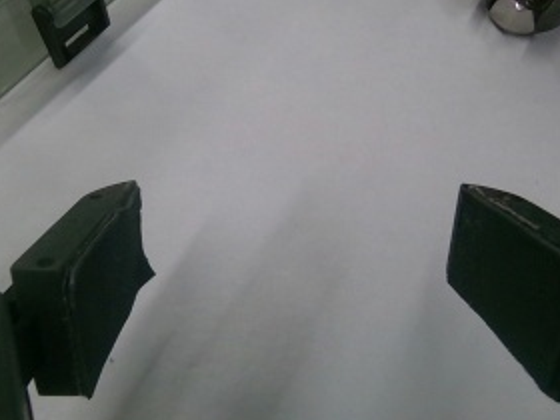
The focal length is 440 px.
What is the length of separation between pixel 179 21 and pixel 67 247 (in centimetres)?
13.5

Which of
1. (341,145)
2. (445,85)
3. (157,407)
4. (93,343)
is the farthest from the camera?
(445,85)

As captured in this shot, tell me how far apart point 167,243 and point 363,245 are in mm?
64

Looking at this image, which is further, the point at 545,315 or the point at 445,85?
the point at 445,85

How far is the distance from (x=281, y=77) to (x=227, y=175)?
0.049 metres

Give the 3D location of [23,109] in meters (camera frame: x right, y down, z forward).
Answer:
(-0.089, -0.035, 0.144)

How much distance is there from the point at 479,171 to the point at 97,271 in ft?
0.477

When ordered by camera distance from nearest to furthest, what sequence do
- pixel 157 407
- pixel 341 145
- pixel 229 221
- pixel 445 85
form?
1. pixel 157 407
2. pixel 229 221
3. pixel 341 145
4. pixel 445 85

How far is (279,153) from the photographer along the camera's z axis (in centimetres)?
15.5

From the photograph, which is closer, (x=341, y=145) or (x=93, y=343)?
(x=93, y=343)

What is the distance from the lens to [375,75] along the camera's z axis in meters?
0.179

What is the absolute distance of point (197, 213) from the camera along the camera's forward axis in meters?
0.140

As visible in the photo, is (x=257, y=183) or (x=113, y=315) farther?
(x=257, y=183)

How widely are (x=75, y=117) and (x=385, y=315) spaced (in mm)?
123

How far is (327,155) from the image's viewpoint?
0.520 feet

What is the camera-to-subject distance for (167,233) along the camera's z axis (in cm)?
13.5

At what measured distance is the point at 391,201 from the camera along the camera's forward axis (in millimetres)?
155

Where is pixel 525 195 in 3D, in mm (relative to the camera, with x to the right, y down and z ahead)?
(91, -6, 167)

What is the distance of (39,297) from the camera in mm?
62

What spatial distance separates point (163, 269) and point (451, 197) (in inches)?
4.10

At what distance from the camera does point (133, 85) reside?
0.156 meters

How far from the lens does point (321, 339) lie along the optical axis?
13.0 centimetres

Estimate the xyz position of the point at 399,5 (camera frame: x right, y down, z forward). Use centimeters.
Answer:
(5.4, -9.4, 20.0)
